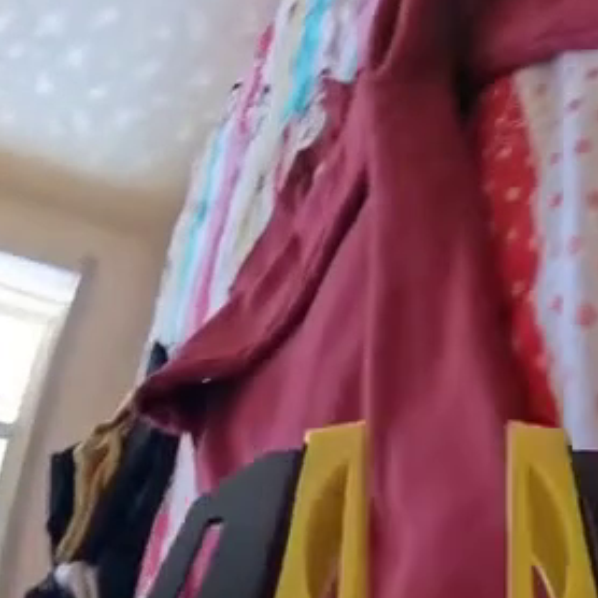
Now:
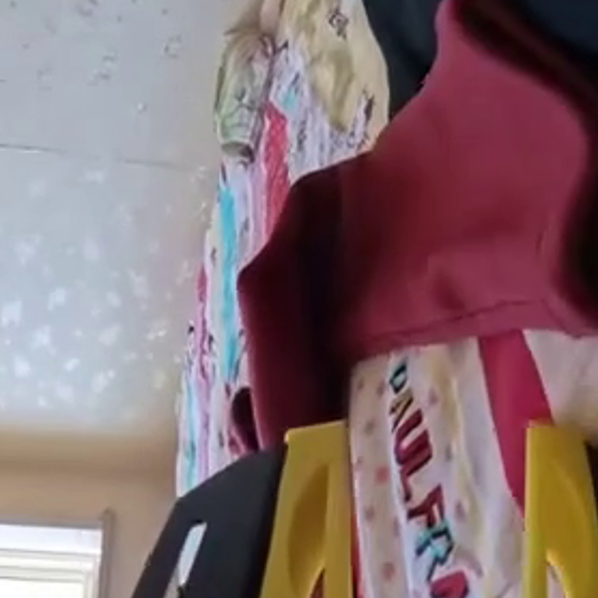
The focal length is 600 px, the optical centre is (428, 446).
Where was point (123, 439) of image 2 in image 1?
[127, 188]
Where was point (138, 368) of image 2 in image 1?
[166, 114]
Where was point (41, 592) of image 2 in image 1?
[0, 326]
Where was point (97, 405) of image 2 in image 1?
[111, 144]
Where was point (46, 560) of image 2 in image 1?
[13, 295]
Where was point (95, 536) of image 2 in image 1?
[71, 280]
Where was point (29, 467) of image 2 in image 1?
[20, 194]
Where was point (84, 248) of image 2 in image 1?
out of view
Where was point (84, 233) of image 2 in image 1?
out of view
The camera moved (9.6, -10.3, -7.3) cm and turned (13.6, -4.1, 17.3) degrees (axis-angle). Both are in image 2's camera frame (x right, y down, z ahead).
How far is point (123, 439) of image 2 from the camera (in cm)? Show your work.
Match in image 1: (127, 188)
Lens distortion: too large to triangulate
Estimated depth ≈ 247.6 cm
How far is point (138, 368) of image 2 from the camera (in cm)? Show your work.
Match in image 1: (166, 114)
Lens distortion: too large to triangulate
Estimated depth ≈ 219.9 cm
